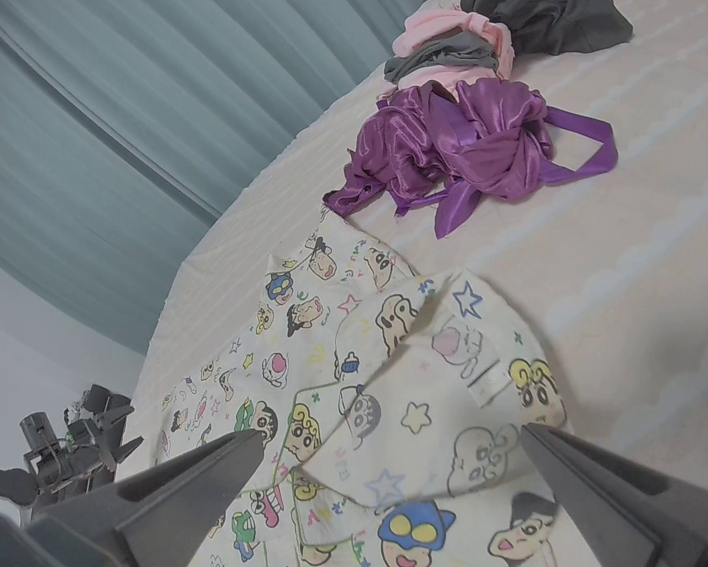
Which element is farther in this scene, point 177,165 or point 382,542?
point 177,165

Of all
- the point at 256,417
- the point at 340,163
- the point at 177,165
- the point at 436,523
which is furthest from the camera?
the point at 177,165

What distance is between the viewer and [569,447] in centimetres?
5.8

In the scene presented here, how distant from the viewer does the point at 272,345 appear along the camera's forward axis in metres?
0.340

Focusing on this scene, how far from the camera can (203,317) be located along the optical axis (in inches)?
25.00

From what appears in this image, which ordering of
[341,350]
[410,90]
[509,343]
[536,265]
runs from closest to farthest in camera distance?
[509,343]
[536,265]
[341,350]
[410,90]

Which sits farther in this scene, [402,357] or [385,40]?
[385,40]

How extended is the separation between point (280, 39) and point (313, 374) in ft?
4.688

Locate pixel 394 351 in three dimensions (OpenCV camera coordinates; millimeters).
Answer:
(31, 53, 218)

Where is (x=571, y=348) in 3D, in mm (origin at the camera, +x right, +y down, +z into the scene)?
(123, 37, 132)

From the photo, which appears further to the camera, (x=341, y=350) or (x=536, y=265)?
(x=341, y=350)

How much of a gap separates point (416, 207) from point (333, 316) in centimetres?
14.6

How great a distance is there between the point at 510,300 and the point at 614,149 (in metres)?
0.155

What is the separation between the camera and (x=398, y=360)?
0.693 ft

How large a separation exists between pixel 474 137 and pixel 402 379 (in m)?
0.199

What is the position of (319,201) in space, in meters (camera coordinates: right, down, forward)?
(-0.063, -0.146, 0.499)

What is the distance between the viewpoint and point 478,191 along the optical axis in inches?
9.27

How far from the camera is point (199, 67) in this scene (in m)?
1.044

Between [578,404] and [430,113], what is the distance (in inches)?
9.68

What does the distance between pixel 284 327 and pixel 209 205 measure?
1438 mm

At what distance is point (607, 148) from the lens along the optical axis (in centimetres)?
15.8

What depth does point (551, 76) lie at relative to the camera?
0.266m

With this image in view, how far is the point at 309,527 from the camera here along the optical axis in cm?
16.4
